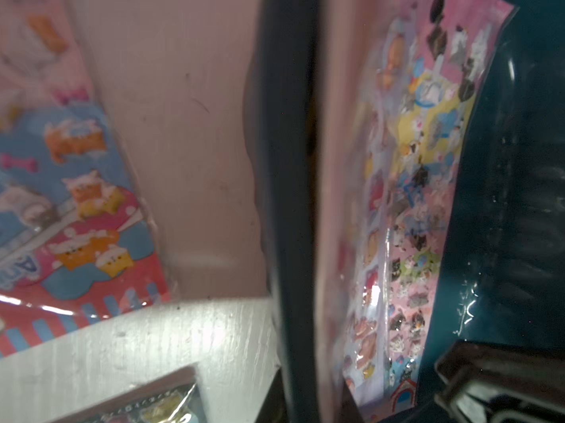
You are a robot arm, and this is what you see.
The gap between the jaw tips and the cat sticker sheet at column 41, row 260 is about 9.0 cm.
